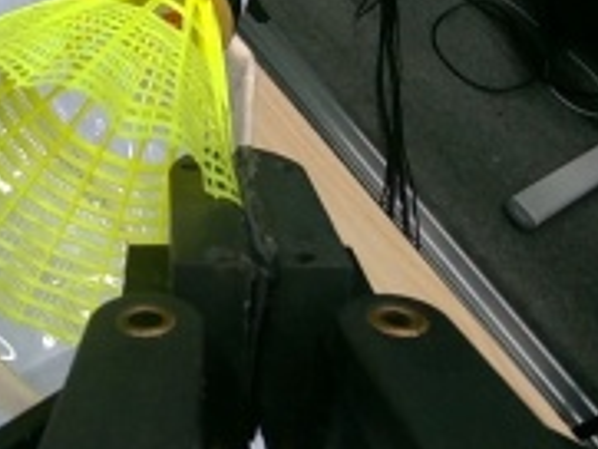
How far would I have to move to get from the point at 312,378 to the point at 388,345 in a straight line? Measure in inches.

0.6

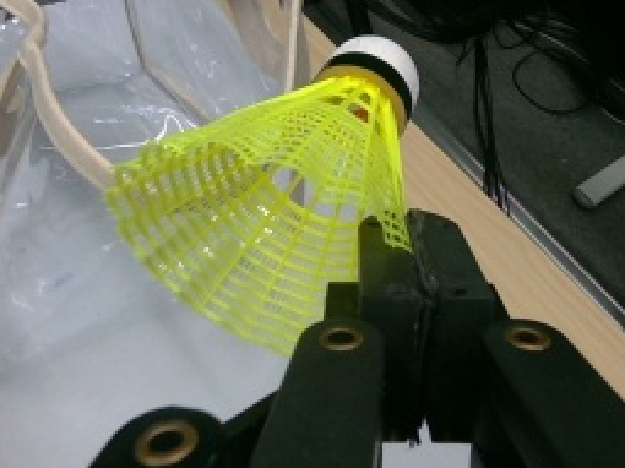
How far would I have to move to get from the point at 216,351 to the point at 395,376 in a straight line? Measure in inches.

10.8

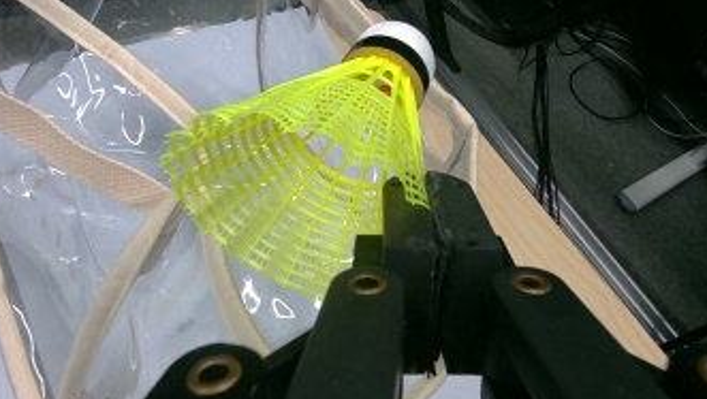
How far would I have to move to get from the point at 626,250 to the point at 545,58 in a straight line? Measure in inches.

27.7

